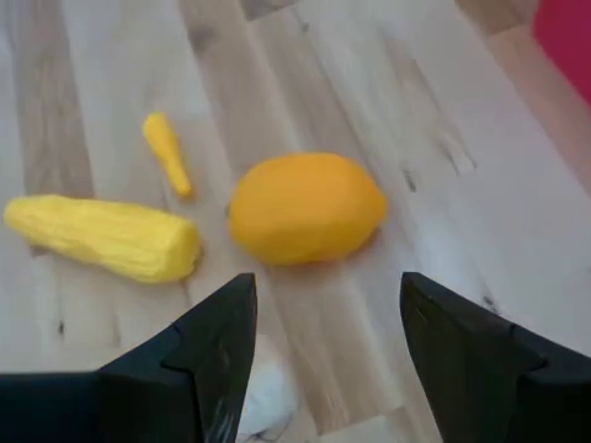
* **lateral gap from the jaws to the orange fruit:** Left: 0.5 cm.
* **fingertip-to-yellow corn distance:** 14.0 cm.
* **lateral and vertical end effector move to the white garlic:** Left: 2.1 cm; down: 6.9 cm.
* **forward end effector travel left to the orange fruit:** 7.2 cm.
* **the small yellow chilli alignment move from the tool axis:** Left: 8.6 cm; up: 1.0 cm.
